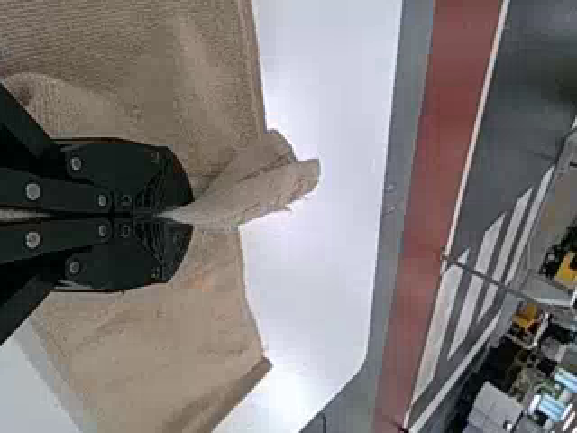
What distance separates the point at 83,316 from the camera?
0.944ft

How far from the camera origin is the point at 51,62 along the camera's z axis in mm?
236

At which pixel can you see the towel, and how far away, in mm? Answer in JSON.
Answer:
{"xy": [159, 332], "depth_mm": 346}

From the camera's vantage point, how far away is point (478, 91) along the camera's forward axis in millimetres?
2729

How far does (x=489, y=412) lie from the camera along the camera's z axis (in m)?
7.240

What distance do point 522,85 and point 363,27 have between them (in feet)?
12.043

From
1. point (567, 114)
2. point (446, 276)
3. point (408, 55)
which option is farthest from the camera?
point (567, 114)

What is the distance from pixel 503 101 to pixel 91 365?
3.640 metres

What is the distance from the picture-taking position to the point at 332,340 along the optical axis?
0.614 metres

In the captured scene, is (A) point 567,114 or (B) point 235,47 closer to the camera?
(B) point 235,47

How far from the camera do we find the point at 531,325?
7.825 m

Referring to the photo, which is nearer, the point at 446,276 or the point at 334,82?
the point at 334,82

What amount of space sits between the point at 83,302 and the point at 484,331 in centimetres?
732.9

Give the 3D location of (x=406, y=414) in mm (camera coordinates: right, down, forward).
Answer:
(1519, 2539, 4878)

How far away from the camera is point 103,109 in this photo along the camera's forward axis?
26.2 centimetres

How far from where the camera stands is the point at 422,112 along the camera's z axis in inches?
90.72

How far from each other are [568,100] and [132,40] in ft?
19.241

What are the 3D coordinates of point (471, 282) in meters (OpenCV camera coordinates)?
(2.233, 0.805, 4.569)
